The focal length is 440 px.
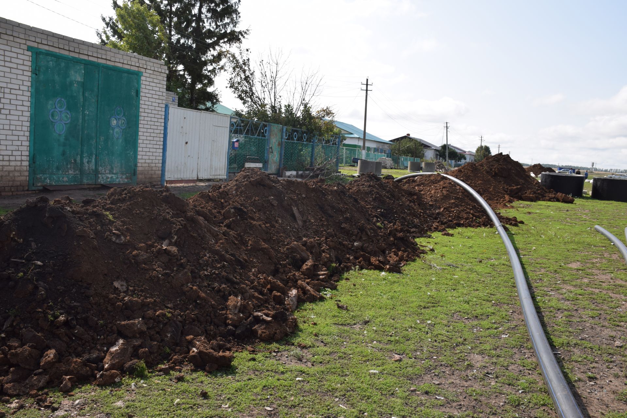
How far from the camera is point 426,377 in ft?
11.5

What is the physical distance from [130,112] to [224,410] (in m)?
10.4

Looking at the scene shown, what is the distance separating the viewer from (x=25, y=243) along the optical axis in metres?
3.88

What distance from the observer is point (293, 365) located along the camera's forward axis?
3.56 meters

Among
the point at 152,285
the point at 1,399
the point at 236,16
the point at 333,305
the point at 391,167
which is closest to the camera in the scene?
the point at 1,399

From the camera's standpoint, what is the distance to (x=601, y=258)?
7.84 meters

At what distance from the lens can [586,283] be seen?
6270mm

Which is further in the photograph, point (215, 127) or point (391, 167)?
point (391, 167)

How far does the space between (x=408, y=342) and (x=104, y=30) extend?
3298 centimetres

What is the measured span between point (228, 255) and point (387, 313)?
1.89 m

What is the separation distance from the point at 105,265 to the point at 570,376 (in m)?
4.12

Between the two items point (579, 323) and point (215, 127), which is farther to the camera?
point (215, 127)

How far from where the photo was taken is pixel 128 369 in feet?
10.6

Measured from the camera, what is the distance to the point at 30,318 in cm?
336

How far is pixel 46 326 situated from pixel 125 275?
82 cm

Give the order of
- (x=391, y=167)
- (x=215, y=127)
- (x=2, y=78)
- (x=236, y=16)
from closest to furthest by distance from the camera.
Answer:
(x=2, y=78) → (x=215, y=127) → (x=236, y=16) → (x=391, y=167)

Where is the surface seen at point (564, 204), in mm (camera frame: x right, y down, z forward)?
(9292, -176, 16281)

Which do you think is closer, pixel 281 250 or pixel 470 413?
pixel 470 413

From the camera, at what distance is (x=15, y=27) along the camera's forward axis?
9.01 m

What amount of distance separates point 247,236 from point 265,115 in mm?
16764

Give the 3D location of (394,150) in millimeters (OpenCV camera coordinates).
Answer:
(10842, -7844, 58438)

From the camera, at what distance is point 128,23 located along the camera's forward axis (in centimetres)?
2486

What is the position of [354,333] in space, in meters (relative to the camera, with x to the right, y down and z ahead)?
(0.40, 1.20, 4.21)
